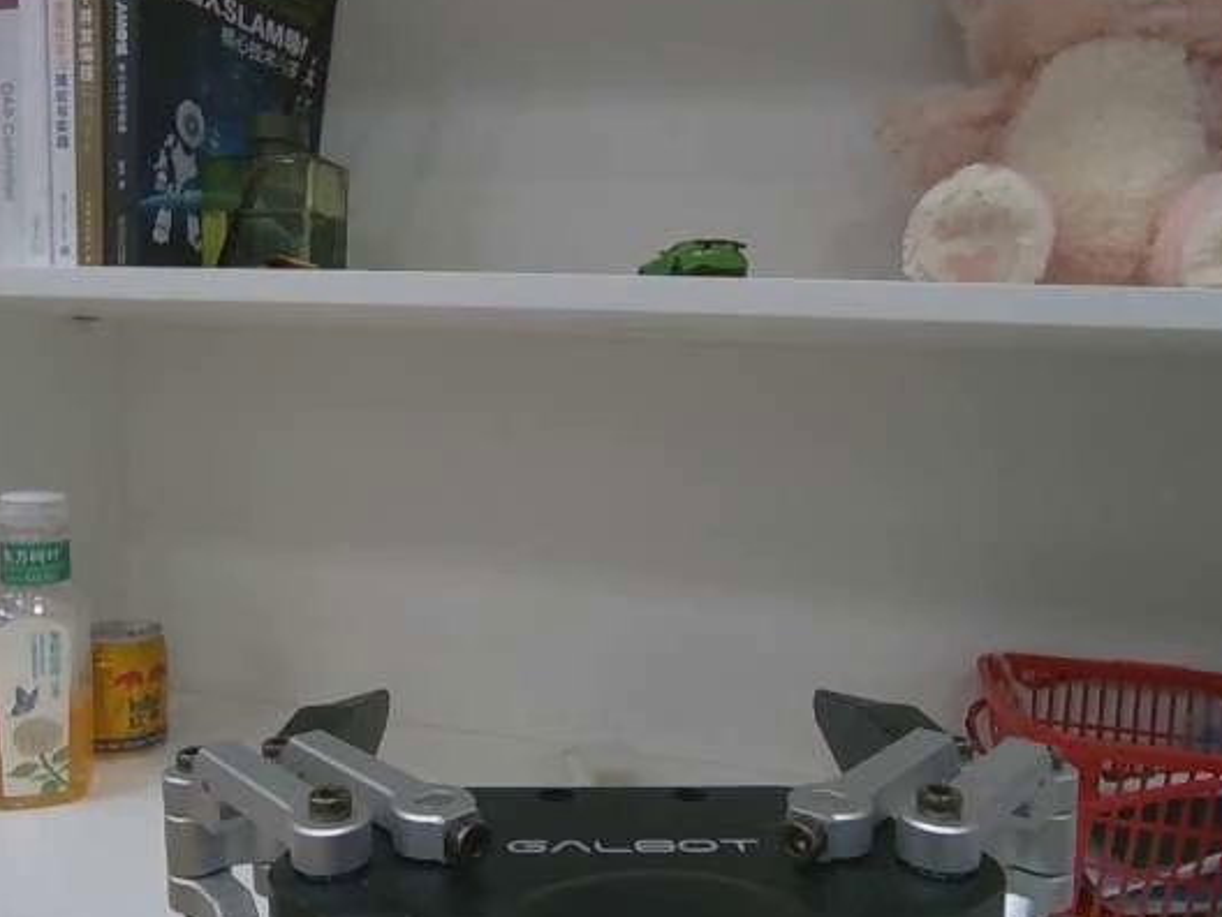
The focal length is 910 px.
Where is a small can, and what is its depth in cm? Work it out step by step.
Pixel: (128, 681)
Endpoints: (129, 624), (129, 751)
Apparent size = 751 − 624 = 127 px
Real size ≈ 9.4 cm
Distance from the camera = focal length × real size ÷ apparent size = 910 × 9.4 ÷ 127 = 67.4 cm
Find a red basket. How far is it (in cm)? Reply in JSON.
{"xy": [1132, 790], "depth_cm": 47.5}
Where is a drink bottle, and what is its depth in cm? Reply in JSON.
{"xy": [33, 651], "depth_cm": 57.6}
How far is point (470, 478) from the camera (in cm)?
73.6
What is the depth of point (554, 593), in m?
0.731
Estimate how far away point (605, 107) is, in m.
0.680
